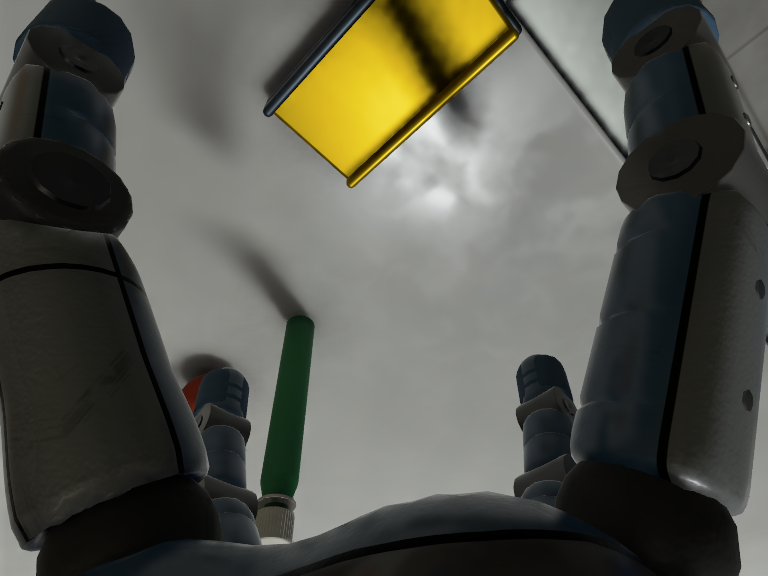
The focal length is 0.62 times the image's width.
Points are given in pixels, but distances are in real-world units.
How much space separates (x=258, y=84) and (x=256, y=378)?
18.4 cm

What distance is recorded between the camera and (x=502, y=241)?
0.24 m

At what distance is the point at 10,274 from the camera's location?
0.05 m

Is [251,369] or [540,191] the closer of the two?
[540,191]

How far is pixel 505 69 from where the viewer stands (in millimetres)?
191

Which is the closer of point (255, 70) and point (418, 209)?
point (255, 70)

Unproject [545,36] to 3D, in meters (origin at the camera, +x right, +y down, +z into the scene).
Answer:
(0.066, -0.102, 0.196)

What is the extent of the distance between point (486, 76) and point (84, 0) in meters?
0.15

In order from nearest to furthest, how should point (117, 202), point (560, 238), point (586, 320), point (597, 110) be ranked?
point (117, 202), point (597, 110), point (560, 238), point (586, 320)

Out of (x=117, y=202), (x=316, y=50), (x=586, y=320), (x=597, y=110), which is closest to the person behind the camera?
(x=117, y=202)

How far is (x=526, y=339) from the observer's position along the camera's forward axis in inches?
11.54

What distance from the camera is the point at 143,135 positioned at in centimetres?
20.3

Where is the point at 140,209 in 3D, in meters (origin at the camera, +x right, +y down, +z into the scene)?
(-0.114, -0.037, 0.226)

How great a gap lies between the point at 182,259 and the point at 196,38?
107 millimetres

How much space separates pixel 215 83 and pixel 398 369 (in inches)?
7.57

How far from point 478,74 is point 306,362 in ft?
0.51

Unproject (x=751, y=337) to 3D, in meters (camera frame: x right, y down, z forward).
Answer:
(0.037, 0.005, 0.049)

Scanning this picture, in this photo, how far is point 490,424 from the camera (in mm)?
351

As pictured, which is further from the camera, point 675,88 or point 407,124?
point 407,124

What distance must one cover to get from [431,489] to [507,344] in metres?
0.18

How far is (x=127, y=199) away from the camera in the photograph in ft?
0.21

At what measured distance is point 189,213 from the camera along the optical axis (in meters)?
0.23

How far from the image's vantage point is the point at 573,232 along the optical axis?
0.797 feet
